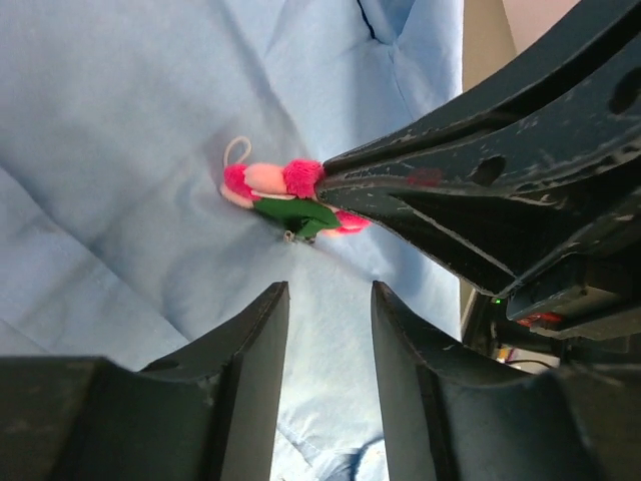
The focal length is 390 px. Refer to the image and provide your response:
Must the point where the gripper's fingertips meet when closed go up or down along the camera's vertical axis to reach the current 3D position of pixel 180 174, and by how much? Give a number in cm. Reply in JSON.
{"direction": "up", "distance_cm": 4.6}

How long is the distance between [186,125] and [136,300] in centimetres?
7.2

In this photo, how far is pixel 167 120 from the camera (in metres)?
0.153

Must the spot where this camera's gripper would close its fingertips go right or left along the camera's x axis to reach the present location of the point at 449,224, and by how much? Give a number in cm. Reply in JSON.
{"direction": "right", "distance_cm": 3.9}

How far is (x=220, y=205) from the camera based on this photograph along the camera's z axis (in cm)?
17.3

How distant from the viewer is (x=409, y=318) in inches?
4.14

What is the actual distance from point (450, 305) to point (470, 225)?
0.153 meters

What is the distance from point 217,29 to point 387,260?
159 mm

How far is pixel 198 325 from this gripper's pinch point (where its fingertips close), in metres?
0.060

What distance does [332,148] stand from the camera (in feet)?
0.729

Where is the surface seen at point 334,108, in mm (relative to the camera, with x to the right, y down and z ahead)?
(5, -75, 222)

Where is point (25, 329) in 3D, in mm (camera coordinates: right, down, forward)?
(-95, 28, 122)

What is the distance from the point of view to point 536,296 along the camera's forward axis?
116mm

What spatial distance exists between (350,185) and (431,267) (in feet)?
0.465

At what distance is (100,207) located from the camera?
13.7 centimetres

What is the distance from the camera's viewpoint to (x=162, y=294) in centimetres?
15.5

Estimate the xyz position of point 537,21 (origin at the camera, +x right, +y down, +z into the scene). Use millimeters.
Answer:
(228, -237, 417)

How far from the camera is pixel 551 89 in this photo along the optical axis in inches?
3.47

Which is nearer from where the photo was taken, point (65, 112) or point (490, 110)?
point (490, 110)

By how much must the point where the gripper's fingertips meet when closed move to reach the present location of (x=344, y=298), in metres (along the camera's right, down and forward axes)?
(0.010, 0.015, 0.083)

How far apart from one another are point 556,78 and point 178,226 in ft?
0.447

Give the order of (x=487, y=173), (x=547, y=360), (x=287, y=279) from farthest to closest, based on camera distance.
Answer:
(x=547, y=360) → (x=287, y=279) → (x=487, y=173)

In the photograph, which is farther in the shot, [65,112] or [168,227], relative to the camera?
[168,227]

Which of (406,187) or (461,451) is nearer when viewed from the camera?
(461,451)

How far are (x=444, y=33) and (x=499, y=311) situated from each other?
0.260 m

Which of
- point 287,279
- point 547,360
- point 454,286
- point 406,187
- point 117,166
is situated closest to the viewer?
point 406,187

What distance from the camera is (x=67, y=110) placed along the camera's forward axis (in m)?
0.129
